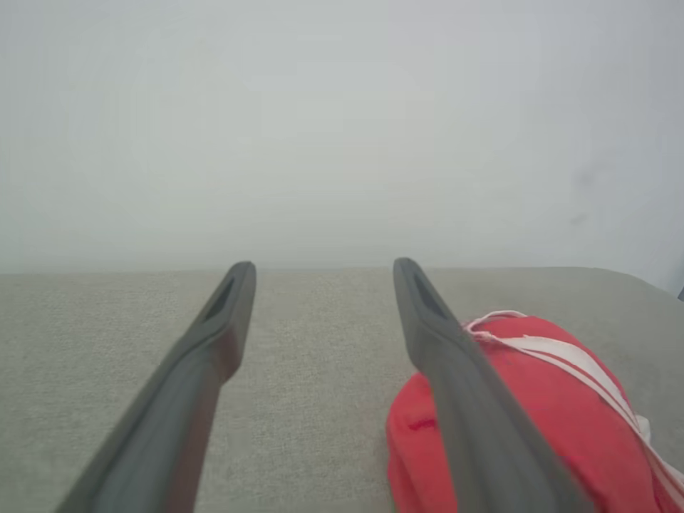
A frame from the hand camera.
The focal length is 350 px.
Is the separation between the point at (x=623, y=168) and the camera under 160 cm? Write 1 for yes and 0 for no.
1
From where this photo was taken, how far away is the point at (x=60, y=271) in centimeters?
54.9 cm
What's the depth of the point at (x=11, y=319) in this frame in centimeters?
31.0 cm
